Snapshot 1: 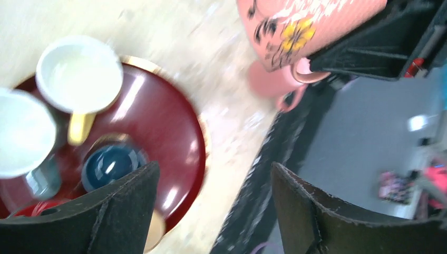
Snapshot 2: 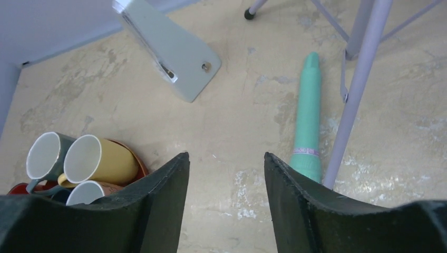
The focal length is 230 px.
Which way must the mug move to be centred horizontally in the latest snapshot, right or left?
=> right
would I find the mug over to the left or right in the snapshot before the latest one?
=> left
